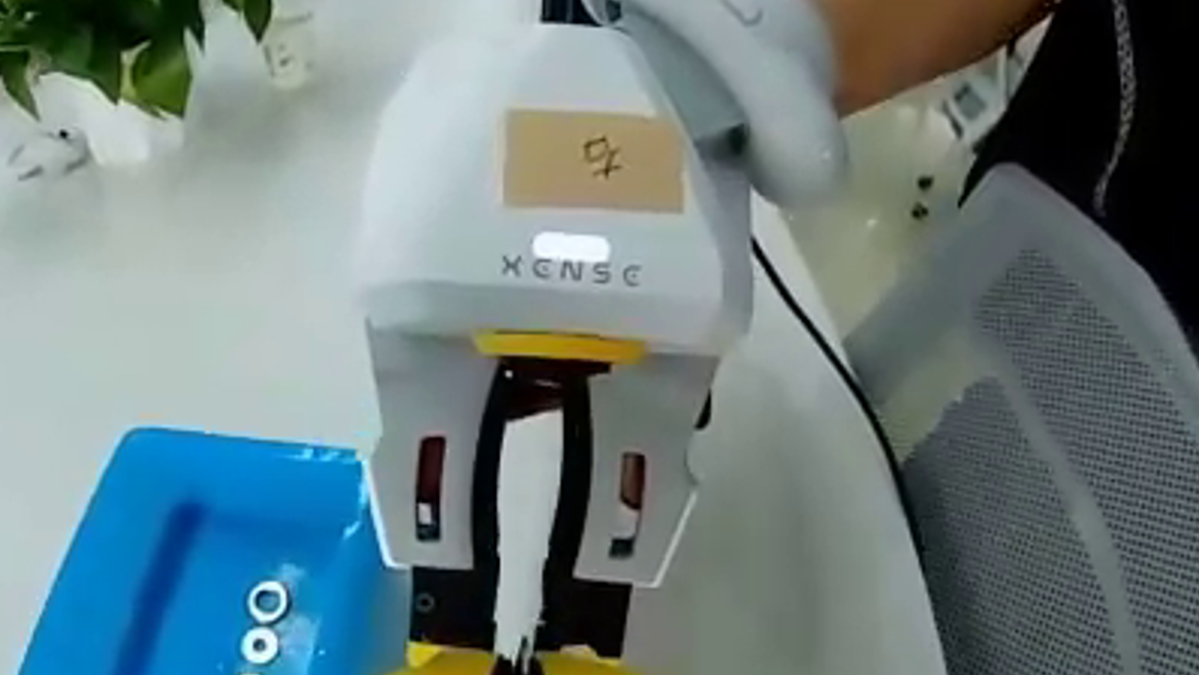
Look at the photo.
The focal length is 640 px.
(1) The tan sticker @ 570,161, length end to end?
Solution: about 0.025 meters
